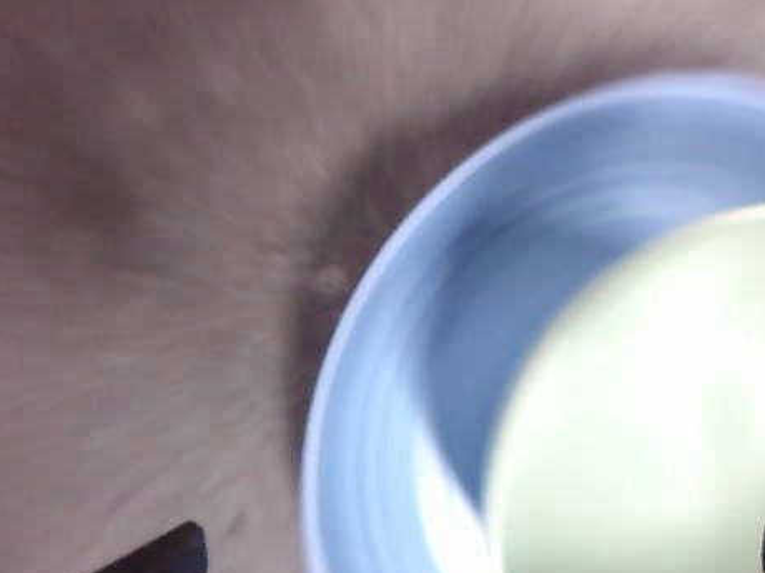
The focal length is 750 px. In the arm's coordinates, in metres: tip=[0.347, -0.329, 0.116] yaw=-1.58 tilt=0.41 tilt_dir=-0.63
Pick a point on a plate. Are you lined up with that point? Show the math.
Plate: pixel (384, 457)
Going straight down, the gripper lands at: (417, 458)
Offset right in the picture ≈ -0.009 m
Offset up in the picture ≈ 0.001 m
Picture right, in the arm's axes = (cos(yaw), sin(yaw)) = (cos(-1.58), sin(-1.58)) = (-0.009, -1.000)
Picture up, in the arm's axes = (-sin(yaw), cos(yaw)) = (1.000, -0.009)
Move = offset right × picture right + offset up × picture up = -0.009 × (-0.009, -1.000) + 0.001 × (1.000, -0.009) = (0.001, 0.009) m
Target = tip + move = (0.347, -0.329) + (0.001, 0.009) = (0.348, -0.320) m
Distance to move = √(0.001² + 0.009²) = 0.009 m
Lined up (within 0.02 m)? 0.009 < 0.02, so yes
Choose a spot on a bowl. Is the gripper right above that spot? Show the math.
Bowl: pixel (725, 474)
Going straight down, the gripper lands at: (417, 458)
Offset right in the picture ≈ 0.095 m
Offset up in the picture ≈ -0.010 m
Picture right, in the arm's axes = (cos(yaw), sin(yaw)) = (cos(-1.58), sin(-1.58)) = (-0.009, -1.000)
Picture up, in the arm's axes = (-sin(yaw), cos(yaw)) = (1.000, -0.009)
Move = offset right × picture right + offset up × picture up = 0.095 × (-0.009, -1.000) + (-0.010) × (1.000, -0.009) = (-0.011, -0.095) m
Target = tip + move = (0.347, -0.329) + (-0.011, -0.095) = (0.336, -0.424) m
Distance to move = √((-0.011)² + (-0.095)²) = 0.096 m
Lined up (within 0.02 m)? 0.096 ≥ 0.02, so no
